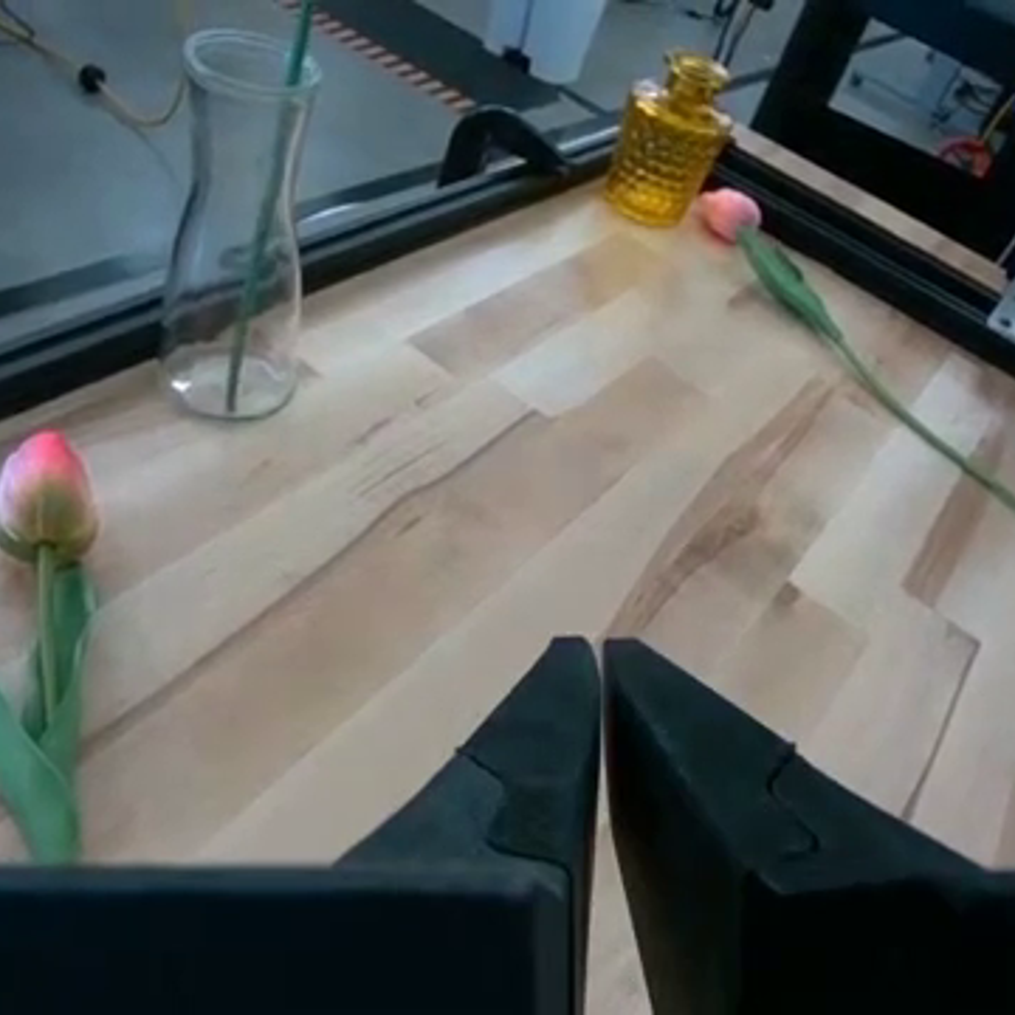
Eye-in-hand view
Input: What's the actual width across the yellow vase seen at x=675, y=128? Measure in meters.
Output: The yellow vase seen at x=675, y=128 has a width of 0.065m.
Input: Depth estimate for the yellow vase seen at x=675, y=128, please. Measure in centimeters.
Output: The yellow vase seen at x=675, y=128 is at a depth of 58.8cm.
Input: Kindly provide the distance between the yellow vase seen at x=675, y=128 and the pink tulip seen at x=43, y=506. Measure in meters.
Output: The direct distance between the yellow vase seen at x=675, y=128 and the pink tulip seen at x=43, y=506 works out to 0.460m.
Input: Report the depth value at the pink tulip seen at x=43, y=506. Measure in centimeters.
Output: Along the camera's viewing axis, the pink tulip seen at x=43, y=506 is 29.7cm out.
